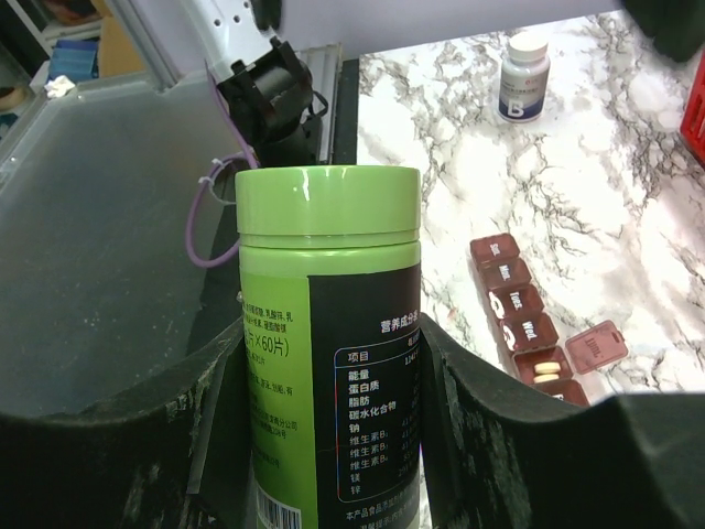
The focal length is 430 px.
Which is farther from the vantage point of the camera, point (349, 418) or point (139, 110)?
point (139, 110)

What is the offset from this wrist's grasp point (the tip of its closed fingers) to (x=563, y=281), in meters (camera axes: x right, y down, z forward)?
(0.191, -0.006, 0.233)

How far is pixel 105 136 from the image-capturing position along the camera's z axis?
677 mm

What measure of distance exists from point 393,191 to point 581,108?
20.13 inches

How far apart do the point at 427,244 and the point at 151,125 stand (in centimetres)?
49.7

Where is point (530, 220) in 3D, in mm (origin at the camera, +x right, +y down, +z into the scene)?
(173, -45, 427)

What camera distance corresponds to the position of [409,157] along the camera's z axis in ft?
1.692

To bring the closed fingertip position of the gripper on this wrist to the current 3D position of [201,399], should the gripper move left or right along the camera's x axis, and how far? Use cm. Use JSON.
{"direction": "left", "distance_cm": 2.4}

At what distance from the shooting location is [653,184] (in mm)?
423

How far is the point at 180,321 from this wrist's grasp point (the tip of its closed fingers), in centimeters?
33.6

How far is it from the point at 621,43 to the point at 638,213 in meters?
0.300

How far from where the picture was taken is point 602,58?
0.553 metres

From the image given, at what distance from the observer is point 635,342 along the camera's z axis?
0.339 metres

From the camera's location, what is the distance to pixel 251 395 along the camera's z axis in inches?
4.39

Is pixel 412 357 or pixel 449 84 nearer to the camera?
pixel 412 357

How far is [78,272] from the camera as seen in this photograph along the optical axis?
1.666 ft

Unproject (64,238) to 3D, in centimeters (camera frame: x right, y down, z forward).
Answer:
(-37.5, -3.6, 55.1)

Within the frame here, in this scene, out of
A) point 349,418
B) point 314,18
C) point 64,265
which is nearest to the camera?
point 349,418

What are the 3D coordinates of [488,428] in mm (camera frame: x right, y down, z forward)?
(20, 24, 64)

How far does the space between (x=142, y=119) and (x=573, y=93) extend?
2.058 feet

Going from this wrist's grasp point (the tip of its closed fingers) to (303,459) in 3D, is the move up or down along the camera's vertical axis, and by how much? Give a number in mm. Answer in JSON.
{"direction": "down", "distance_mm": 26}

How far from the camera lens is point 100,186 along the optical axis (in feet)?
1.968

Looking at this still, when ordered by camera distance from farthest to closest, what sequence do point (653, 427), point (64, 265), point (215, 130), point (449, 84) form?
point (215, 130) → point (449, 84) → point (64, 265) → point (653, 427)

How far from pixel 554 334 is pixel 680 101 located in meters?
0.352

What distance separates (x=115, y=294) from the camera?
0.476 m

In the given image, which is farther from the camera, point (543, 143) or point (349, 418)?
point (543, 143)

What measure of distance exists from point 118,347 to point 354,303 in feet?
1.367
